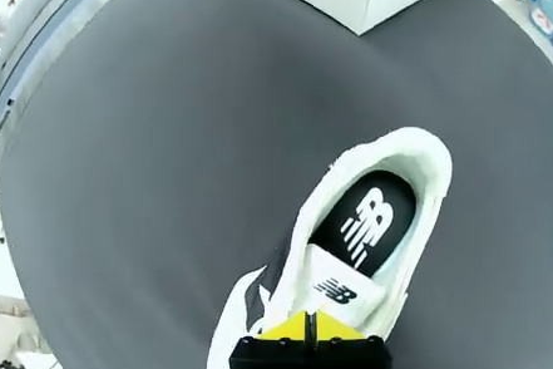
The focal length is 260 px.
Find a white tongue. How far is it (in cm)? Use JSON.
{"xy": [334, 288], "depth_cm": 14.9}
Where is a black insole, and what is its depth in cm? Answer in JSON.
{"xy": [370, 219], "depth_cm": 20.0}
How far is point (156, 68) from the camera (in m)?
0.26
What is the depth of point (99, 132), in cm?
25.4
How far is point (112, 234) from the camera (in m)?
0.24
